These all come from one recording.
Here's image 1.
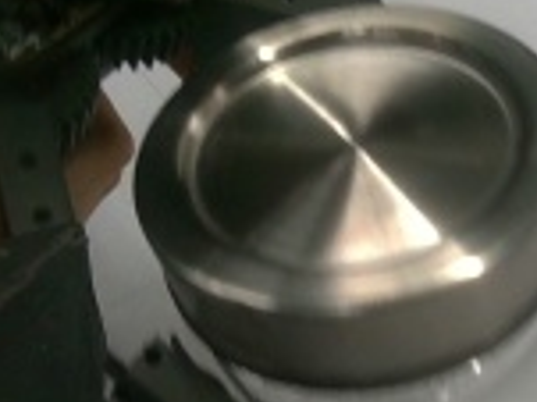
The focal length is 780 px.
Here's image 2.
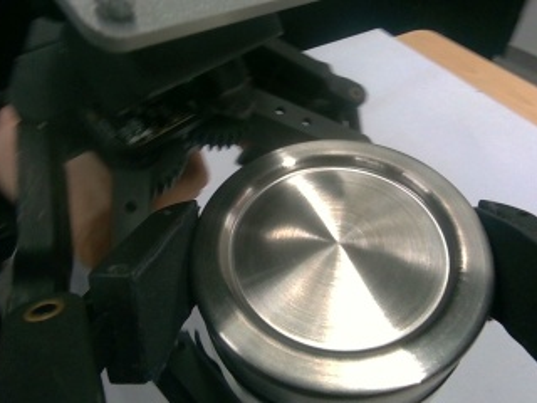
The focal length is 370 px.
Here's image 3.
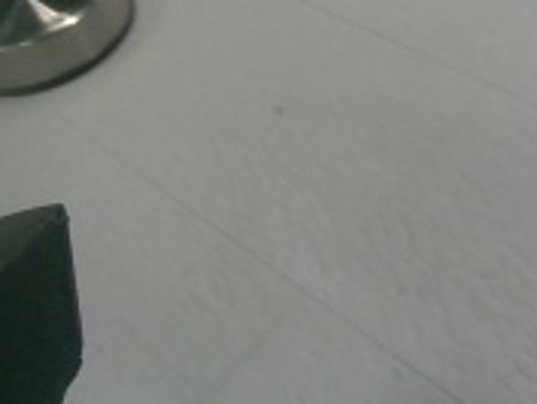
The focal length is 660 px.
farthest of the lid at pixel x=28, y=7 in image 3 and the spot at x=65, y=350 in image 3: lid at pixel x=28, y=7 in image 3
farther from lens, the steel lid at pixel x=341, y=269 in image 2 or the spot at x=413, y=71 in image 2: spot at x=413, y=71 in image 2
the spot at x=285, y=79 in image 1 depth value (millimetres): 138
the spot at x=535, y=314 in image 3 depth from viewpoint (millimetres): 163
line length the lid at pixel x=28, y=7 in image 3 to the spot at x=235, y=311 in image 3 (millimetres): 143
